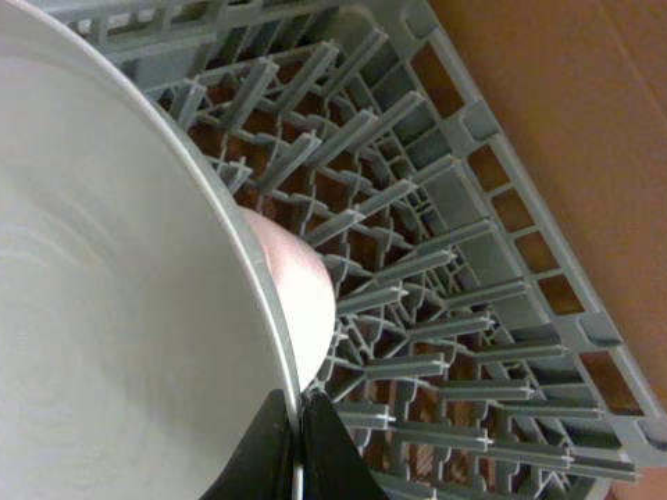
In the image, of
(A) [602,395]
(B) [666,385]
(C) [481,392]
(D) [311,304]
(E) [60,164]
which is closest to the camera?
(E) [60,164]

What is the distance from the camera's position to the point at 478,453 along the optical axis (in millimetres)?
380

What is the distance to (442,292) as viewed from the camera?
0.409m

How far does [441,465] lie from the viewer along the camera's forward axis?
36.3 centimetres

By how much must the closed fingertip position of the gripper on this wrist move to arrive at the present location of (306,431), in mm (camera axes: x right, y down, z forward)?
(5, -3, -17)

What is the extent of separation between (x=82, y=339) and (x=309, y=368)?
0.117 metres

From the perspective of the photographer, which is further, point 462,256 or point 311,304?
point 462,256

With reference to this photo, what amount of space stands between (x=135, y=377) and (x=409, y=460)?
27.7 cm

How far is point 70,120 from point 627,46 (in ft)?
1.151

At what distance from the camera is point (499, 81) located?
0.372 metres

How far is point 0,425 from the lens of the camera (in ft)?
0.474

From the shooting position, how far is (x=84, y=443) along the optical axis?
140 mm

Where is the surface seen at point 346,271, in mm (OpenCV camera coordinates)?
(9, 17, 352)

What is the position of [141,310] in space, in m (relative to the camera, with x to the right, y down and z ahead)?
(-0.057, 0.018, 0.128)

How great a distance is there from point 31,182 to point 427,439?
11.68 inches

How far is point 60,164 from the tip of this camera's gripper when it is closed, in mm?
92

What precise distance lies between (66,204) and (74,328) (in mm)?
40

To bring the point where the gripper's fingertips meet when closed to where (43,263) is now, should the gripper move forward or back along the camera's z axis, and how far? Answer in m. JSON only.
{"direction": "forward", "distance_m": 0.038}

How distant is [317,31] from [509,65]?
158 millimetres

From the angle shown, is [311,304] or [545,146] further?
[545,146]

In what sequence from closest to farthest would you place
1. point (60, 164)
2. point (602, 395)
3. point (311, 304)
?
point (60, 164), point (311, 304), point (602, 395)

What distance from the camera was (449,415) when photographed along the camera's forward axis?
383 millimetres

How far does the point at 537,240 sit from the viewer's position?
387mm

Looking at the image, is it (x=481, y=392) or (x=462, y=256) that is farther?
(x=462, y=256)

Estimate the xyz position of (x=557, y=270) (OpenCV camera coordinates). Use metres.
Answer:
(0.181, 0.016, 0.385)

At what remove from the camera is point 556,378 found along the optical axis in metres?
0.433

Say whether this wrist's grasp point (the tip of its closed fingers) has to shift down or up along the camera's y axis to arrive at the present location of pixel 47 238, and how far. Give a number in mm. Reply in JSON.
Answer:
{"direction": "up", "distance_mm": 38}
